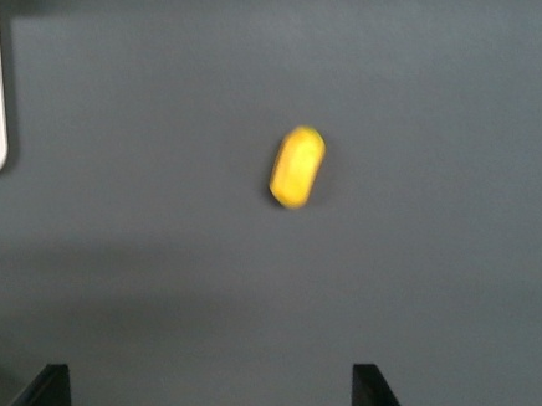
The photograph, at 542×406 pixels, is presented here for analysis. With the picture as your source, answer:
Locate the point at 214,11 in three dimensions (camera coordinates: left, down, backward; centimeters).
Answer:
(5.8, -19.5, -48.6)

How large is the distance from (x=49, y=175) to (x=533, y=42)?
53.2 cm

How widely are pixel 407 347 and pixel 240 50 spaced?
1.275ft

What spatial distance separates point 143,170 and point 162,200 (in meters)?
0.038

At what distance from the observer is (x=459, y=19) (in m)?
0.508

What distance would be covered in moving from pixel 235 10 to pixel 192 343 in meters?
0.371

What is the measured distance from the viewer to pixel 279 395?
0.574 meters

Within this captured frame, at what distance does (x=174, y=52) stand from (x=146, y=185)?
0.470 feet

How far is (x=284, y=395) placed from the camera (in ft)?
1.884

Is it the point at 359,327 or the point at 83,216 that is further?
the point at 359,327

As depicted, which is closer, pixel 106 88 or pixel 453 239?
pixel 106 88

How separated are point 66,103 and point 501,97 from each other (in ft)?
1.513

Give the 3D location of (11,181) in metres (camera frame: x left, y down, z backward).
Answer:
(0.282, -0.023, -0.500)

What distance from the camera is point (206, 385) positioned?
0.564 m

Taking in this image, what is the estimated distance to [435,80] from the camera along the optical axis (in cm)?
51.8

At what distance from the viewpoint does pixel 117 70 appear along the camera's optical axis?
0.488 meters

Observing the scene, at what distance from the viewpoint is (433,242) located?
1.813ft

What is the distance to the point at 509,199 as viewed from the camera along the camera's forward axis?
21.66 inches

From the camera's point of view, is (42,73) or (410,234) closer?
(42,73)

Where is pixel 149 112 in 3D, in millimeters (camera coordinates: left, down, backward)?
(128, -96, -499)

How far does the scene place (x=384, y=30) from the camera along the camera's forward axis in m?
0.504
